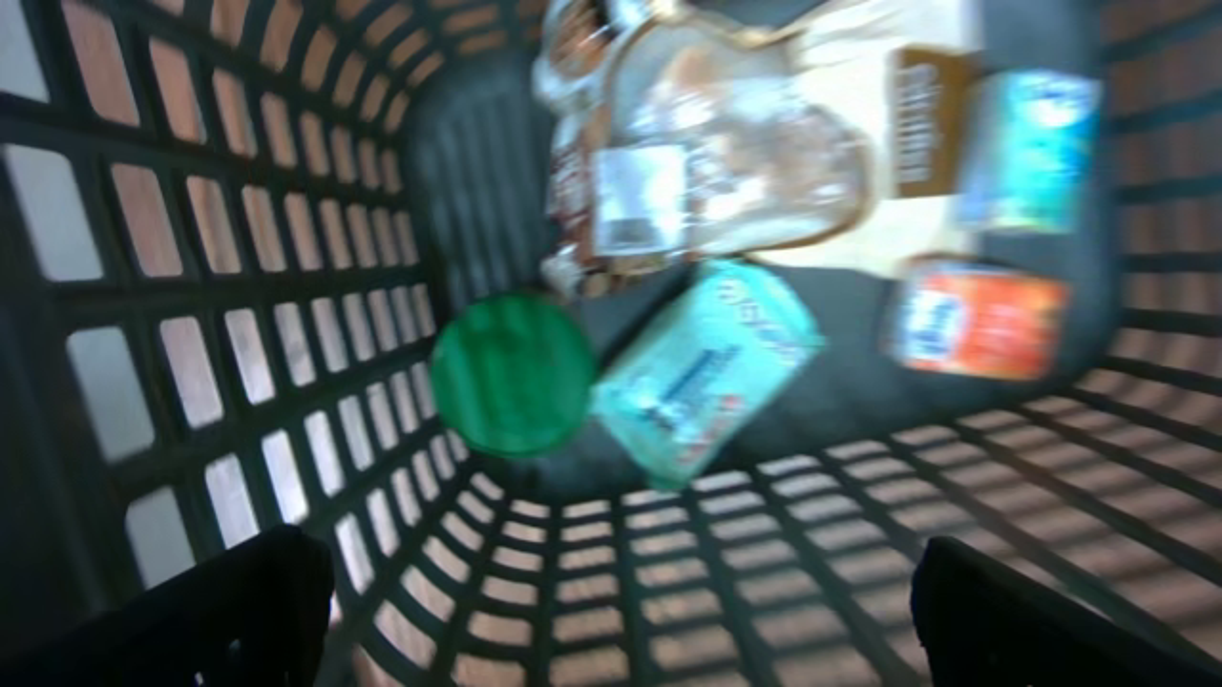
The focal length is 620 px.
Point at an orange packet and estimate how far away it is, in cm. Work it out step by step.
Location: (978, 331)
Edges: (972, 374), (987, 266)
Span in pixels = sqrt((987 - 972)**2 + (374 - 266)**2) = 109 px
Actual span ~ 5.5 cm
Distance = focal length * actual span / span in pixels = 620 * 5.5 / 109 = 31.3 cm
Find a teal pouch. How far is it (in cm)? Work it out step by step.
Location: (732, 340)
Edges: (627, 449), (783, 282)
Span in pixels = sqrt((783 - 627)**2 + (449 - 282)**2) = 229 px
Actual span ~ 11.5 cm
Distance = focal length * actual span / span in pixels = 620 * 11.5 / 229 = 31.1 cm
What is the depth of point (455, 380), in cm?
24.5
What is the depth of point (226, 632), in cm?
7.7
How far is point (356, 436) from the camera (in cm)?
21.8
